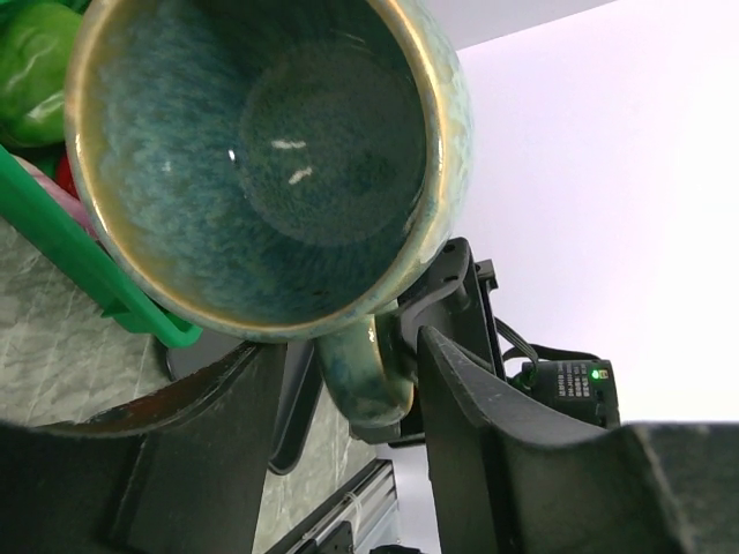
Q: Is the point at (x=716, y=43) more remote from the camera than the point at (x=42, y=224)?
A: Yes.
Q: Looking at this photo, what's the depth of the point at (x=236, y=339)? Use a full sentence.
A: From the viewpoint of this photo, the point at (x=236, y=339) is 19.3 inches away.
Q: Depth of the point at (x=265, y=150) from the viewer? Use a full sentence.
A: From the look of it, the point at (x=265, y=150) is 6.3 inches from the camera.
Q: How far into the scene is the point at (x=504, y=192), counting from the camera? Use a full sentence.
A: From the look of it, the point at (x=504, y=192) is 29.7 inches from the camera.
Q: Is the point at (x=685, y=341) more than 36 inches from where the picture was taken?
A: No.
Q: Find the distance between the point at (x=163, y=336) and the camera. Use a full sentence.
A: From the look of it, the point at (x=163, y=336) is 13.2 inches from the camera.
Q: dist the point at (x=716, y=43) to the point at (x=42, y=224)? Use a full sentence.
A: In the real scene, the point at (x=716, y=43) and the point at (x=42, y=224) are separated by 33.3 inches, point to point.
